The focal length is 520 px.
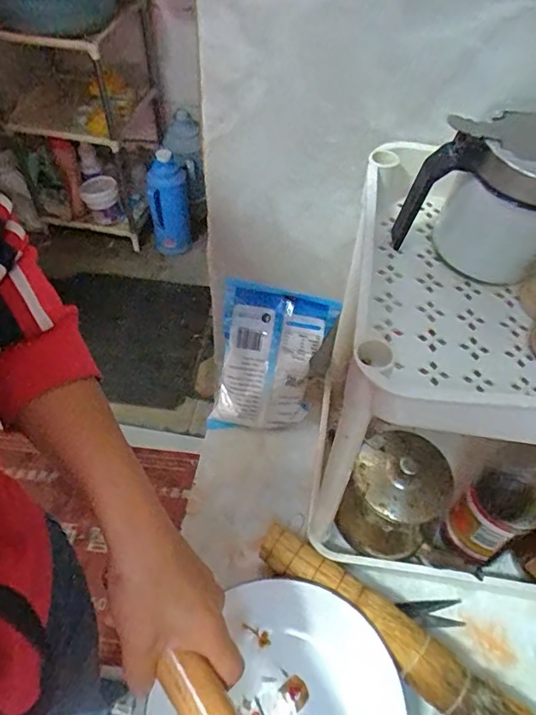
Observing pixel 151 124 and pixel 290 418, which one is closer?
pixel 290 418

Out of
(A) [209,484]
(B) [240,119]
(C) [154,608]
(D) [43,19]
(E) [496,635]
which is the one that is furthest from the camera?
(D) [43,19]

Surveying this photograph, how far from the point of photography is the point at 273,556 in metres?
0.465

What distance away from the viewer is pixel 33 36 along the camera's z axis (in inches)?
54.56

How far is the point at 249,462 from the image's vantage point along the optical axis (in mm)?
563

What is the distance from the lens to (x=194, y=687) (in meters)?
0.310

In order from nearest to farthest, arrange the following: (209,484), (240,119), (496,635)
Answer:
1. (240,119)
2. (496,635)
3. (209,484)

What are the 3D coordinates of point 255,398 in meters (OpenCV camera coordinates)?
(-0.014, 0.044, 0.557)

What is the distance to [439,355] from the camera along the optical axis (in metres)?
0.321

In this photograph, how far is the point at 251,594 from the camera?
1.455ft

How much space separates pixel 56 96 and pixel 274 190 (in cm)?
141.7

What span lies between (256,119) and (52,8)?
129.0 cm

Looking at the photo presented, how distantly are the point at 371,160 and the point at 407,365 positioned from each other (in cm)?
15.6

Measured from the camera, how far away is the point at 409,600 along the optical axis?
1.585 ft

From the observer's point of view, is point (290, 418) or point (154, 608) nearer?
point (154, 608)

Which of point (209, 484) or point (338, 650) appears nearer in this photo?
point (338, 650)

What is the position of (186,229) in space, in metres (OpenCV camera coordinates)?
(-0.279, -0.436, 1.789)

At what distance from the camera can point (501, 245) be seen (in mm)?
335

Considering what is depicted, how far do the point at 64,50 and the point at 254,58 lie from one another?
134.4 centimetres

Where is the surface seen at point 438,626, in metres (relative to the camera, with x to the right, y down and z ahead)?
(0.152, 0.240, 0.468)

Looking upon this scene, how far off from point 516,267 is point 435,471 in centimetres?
18.1

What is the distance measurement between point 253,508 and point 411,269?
0.289 m

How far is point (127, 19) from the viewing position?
1518 millimetres
